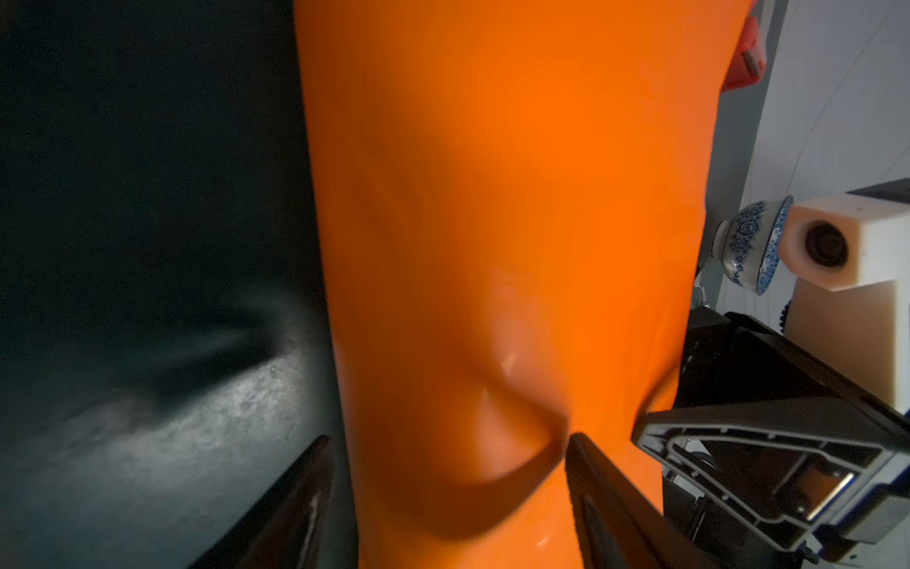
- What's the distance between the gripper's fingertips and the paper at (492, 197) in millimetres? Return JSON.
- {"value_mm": 73}
